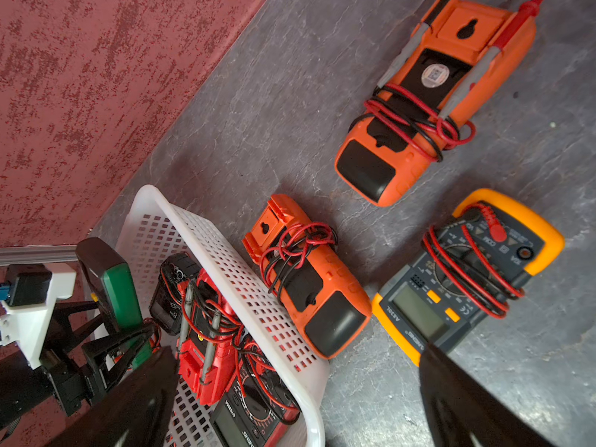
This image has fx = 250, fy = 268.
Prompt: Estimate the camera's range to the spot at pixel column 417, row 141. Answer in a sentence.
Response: Looking through the camera, the spot at pixel column 417, row 141 is about 0.210 m away.

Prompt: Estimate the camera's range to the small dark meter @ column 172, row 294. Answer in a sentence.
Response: Looking through the camera, the small dark meter @ column 172, row 294 is about 0.376 m away.

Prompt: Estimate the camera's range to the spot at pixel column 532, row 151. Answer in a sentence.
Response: Looking through the camera, the spot at pixel column 532, row 151 is about 0.208 m away.

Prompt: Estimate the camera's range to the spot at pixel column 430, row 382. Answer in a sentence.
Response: Looking through the camera, the spot at pixel column 430, row 382 is about 0.090 m away.

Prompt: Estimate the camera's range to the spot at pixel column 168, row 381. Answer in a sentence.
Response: Looking through the camera, the spot at pixel column 168, row 381 is about 0.092 m away.

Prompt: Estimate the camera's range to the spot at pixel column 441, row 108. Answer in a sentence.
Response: Looking through the camera, the spot at pixel column 441, row 108 is about 0.203 m away.

